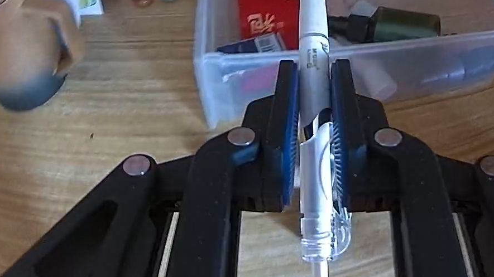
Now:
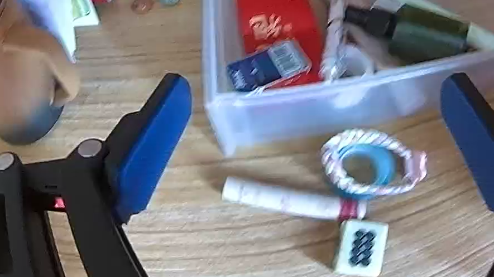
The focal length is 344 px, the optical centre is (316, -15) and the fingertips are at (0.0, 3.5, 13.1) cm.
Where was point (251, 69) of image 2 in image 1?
[237, 48]
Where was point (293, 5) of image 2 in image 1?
[287, 5]
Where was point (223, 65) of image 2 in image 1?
[212, 47]
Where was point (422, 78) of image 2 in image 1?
[391, 58]
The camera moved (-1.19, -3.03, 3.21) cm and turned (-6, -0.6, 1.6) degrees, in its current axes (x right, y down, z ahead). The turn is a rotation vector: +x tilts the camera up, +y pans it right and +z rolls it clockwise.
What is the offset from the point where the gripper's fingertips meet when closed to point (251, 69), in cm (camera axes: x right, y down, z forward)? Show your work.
Same point in image 1: (237, 48)
Lens distortion: small
Corrected for the turn = (237, 48) rotated by (6, 0.6, -1.6) degrees = (243, 13)
Parallax in y = 13 − 69 = -56 px
Pixels from centre = 13 − (-15) = 28 px
Depth = (focal length × move down − pixels from centre × move ahead) ÷ parallax = (344 × (-3.03) − 28 × 3.21) ÷ (-56) = (-1042.32 − 89.88) ÷ (-56) = -1132.2 ÷ (-56) = 20.2 cm
Right of the camera ≈ -3.9 cm
Down from the camera ≈ 5.1 cm
Offset = (right, down, depth) − fingertips = (-3.9, 5.1, 20.2) − (0.0, 3.5, 13.1) = (-3.9, 1.6, 7.1) cm
Would closing now pinch that exact spot? no
